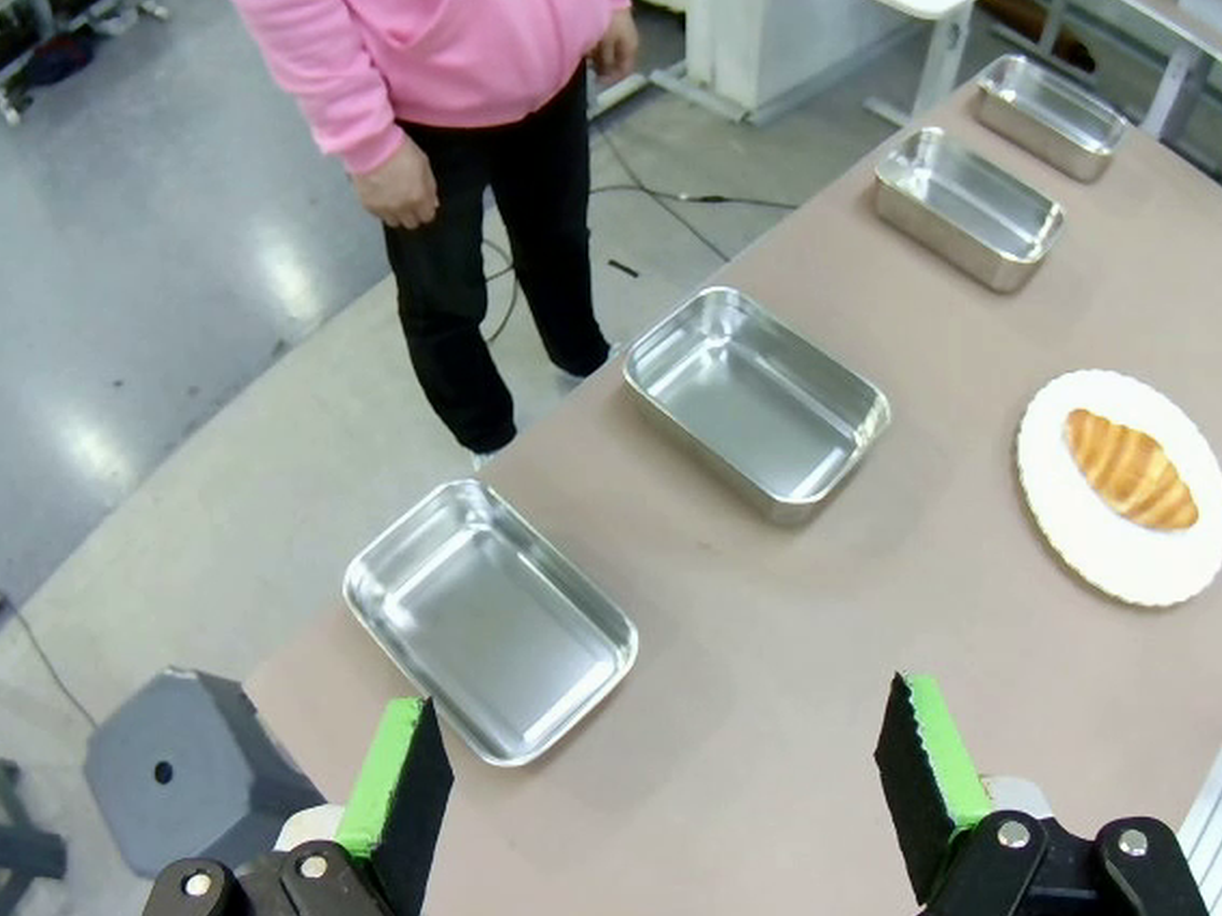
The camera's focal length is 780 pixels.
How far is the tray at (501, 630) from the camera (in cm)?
52.5
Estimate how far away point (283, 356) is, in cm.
187.2
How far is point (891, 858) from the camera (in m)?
0.456
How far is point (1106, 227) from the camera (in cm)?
70.9
